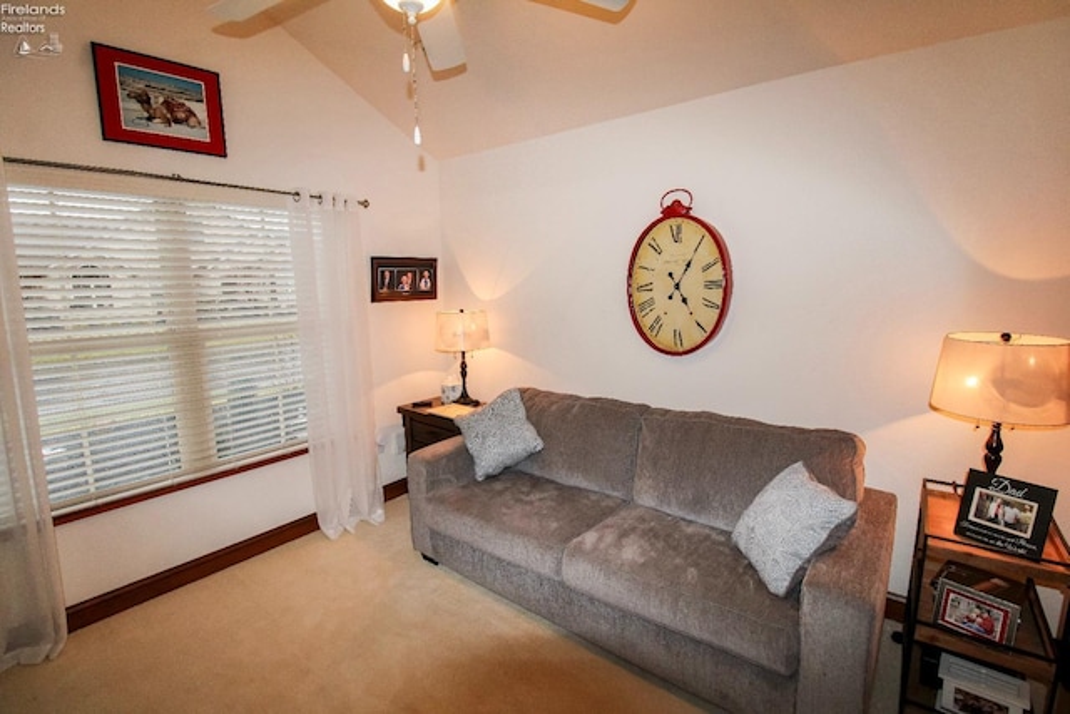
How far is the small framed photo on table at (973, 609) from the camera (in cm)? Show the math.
Edge pixels: (938, 602), (1017, 627)
True span ≈ 26.3 cm
Span in the image = √((1017 - 938)² + (627 - 602)²) = 83 px
Focal length ≈ 520 px
Distance from the camera = focal length × true span / span in the image = 520 × 26.3 / 83 = 164.8 cm
